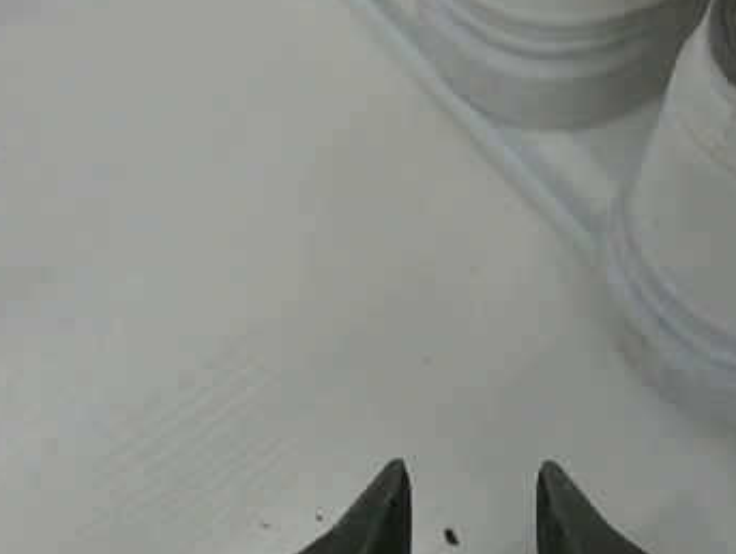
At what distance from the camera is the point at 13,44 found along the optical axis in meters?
0.301

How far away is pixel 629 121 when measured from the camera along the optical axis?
21.9 centimetres

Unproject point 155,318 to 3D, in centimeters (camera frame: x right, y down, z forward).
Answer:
(-5.8, 1.2, 24.1)

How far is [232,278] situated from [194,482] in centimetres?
5.8

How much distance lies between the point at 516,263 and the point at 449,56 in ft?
0.183

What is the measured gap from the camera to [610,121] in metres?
0.219

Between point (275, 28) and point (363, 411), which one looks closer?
point (363, 411)

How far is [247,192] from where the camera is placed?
25.4 centimetres

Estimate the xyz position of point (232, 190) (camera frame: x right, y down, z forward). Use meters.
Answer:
(-0.038, -0.025, 0.256)

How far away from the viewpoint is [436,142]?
9.77 inches

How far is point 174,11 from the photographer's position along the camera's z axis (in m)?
0.293

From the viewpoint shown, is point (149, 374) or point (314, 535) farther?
point (149, 374)

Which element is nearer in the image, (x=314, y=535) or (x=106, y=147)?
(x=314, y=535)

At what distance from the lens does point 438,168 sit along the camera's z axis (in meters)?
0.244

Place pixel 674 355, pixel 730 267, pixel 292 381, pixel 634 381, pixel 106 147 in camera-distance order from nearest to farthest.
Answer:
1. pixel 730 267
2. pixel 674 355
3. pixel 634 381
4. pixel 292 381
5. pixel 106 147

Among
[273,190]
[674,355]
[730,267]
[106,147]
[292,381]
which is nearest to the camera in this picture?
[730,267]

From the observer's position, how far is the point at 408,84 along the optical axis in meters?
0.260

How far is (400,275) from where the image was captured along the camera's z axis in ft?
0.758

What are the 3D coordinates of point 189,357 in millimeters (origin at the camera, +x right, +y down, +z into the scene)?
(-47, 22, 233)

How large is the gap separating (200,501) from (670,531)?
0.116m

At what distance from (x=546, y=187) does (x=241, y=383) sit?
95 millimetres

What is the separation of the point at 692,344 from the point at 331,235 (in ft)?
0.373

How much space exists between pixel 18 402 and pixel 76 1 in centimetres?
14.1
